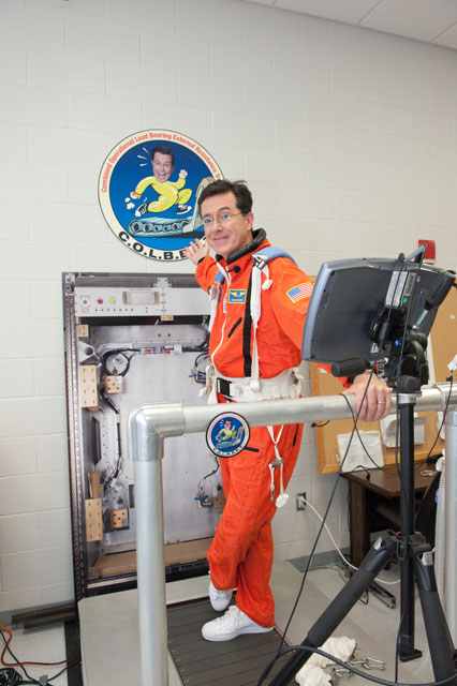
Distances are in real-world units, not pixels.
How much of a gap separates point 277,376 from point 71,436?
1174 millimetres

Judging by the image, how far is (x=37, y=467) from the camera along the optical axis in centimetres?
257

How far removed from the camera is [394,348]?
115 cm

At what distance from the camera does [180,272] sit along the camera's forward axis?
2803mm

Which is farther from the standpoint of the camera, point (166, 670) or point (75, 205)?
point (75, 205)

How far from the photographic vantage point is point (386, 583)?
9.16 ft

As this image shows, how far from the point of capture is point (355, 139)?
318cm

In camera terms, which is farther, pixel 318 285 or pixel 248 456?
pixel 248 456

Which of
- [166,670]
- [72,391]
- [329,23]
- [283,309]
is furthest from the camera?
[329,23]

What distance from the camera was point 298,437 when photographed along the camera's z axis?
2086mm

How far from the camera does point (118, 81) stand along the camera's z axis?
2672 millimetres

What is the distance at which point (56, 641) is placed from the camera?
2.37m

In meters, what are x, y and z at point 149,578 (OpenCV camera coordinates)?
(-0.16, 0.47, 0.98)

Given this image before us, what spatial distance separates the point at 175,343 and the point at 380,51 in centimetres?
238

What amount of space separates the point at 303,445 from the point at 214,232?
1.52m

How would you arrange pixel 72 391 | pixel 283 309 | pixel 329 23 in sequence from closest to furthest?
pixel 283 309 < pixel 72 391 < pixel 329 23

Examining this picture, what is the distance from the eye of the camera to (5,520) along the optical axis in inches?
99.2

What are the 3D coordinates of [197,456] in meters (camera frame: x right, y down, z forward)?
(-0.18, 0.66, 2.83)

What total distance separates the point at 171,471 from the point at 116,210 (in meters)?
1.50

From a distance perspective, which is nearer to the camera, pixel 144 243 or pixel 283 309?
pixel 283 309

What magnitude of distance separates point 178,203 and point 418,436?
2.09 metres

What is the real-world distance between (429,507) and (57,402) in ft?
6.35

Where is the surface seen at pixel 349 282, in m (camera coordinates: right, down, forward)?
(0.27, -0.14, 1.09)
